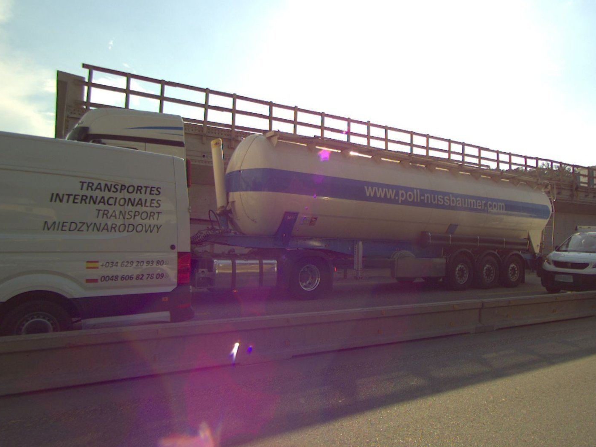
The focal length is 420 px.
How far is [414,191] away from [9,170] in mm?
9633

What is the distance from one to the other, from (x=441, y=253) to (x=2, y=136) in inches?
453

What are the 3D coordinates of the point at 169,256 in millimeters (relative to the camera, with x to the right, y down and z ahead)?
(-1655, 415, 5365)

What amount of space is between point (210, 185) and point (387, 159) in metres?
7.06

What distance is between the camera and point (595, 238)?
42.9 ft

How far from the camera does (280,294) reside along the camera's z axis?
10047 millimetres

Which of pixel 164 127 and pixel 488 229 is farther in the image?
pixel 488 229

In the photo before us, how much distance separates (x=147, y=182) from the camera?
17.5 feet

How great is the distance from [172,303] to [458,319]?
14.7ft

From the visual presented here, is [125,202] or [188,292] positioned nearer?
[125,202]

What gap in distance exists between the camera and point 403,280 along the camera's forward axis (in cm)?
1406

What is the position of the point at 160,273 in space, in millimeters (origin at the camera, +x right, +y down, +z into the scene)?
(-1760, 620, 5306)

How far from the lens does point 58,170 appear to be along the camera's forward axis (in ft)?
15.8

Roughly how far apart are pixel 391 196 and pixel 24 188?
856 centimetres

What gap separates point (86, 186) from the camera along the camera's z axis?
4947 mm

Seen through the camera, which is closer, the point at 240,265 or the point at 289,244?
the point at 240,265

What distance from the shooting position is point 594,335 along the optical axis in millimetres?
6645

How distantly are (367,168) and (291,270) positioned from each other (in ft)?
10.8

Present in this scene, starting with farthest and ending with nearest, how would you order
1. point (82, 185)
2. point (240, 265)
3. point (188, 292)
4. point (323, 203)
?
point (323, 203) → point (240, 265) → point (188, 292) → point (82, 185)

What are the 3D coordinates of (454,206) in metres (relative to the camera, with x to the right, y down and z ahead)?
(4.66, -0.49, 12.49)

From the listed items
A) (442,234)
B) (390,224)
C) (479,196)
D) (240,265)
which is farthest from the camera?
(479,196)

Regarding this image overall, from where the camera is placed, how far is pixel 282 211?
31.6ft

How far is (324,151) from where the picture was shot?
34.4ft
